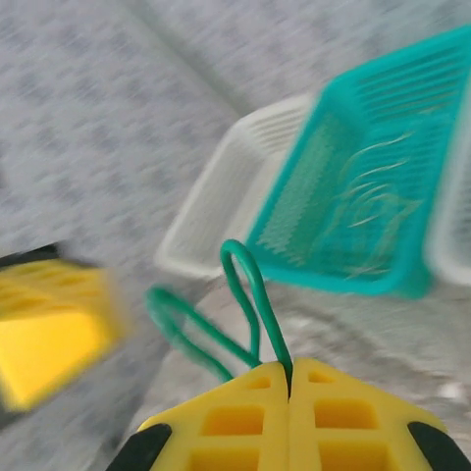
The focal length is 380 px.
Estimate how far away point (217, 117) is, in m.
0.85
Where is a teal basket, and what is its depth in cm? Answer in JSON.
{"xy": [342, 221], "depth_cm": 57.1}
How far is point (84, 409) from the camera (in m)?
0.69
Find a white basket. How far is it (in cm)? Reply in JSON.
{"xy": [222, 205], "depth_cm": 79.2}
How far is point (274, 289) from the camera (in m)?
0.60
